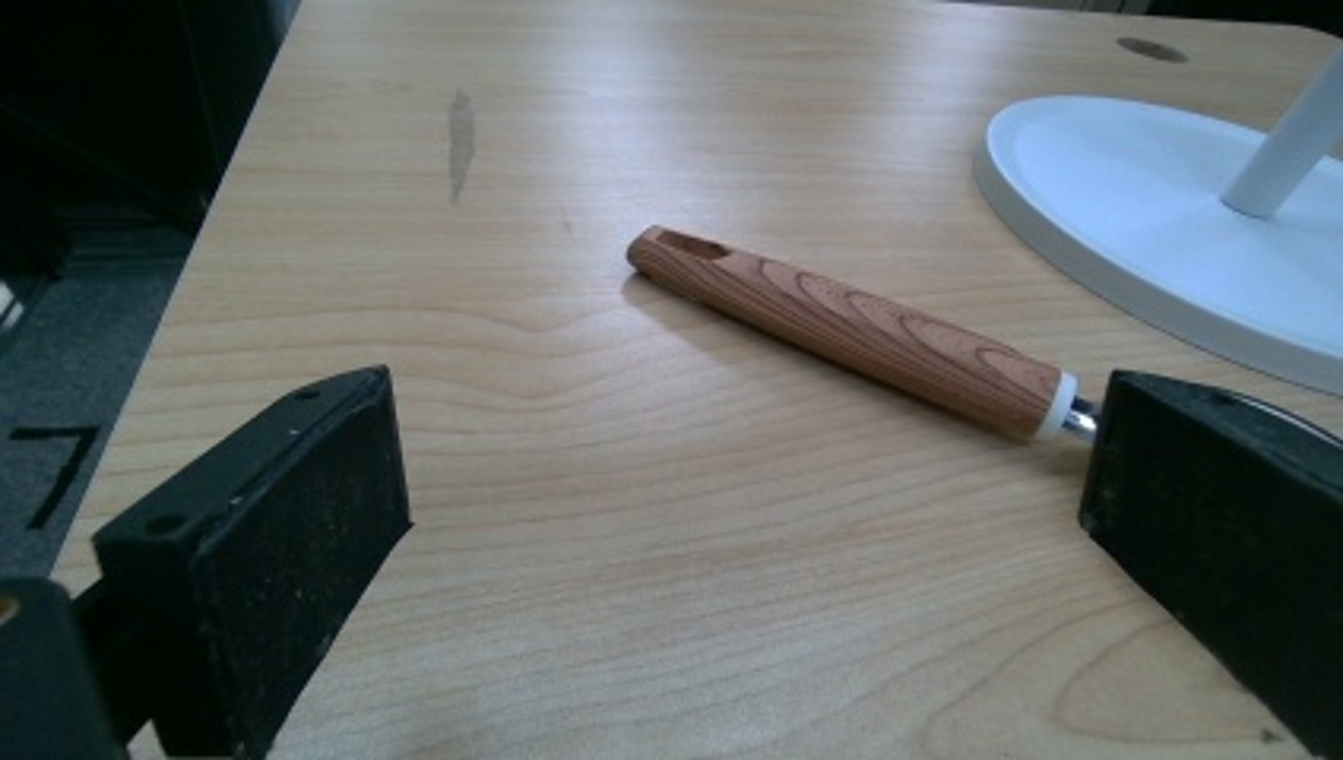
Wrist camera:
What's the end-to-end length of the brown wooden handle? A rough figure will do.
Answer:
119 mm
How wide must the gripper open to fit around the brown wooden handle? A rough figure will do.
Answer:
19 mm
